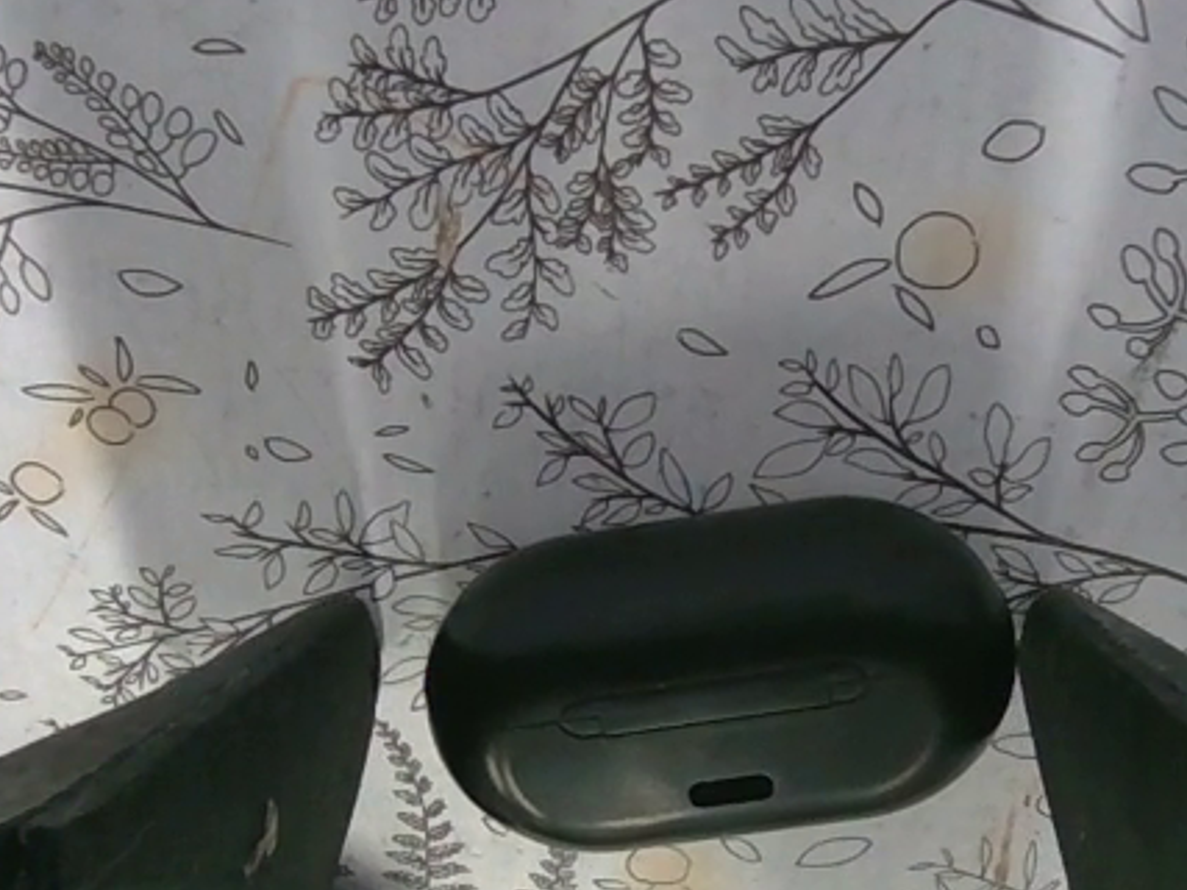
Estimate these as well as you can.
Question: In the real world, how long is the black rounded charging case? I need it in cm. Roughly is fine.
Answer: 7 cm.

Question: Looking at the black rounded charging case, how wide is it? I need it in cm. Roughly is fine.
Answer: 4 cm.

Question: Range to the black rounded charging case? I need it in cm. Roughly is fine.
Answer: 13 cm.

